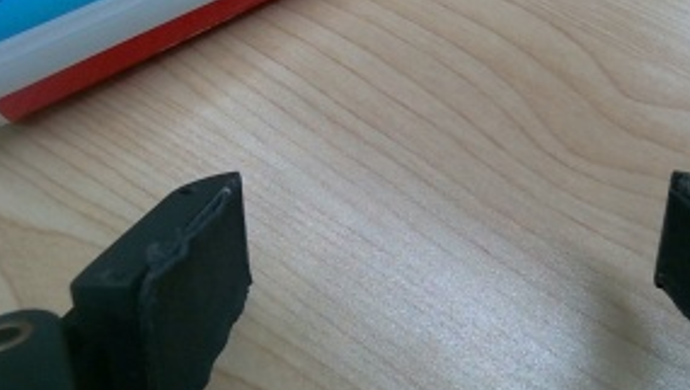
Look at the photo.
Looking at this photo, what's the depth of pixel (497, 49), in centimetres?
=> 14.3 centimetres
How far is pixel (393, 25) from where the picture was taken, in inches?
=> 5.9 inches
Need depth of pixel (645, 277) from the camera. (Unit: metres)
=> 0.108 metres
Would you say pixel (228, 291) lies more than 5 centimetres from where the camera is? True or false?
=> true
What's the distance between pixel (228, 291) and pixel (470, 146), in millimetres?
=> 70 millimetres
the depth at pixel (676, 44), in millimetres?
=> 138 millimetres
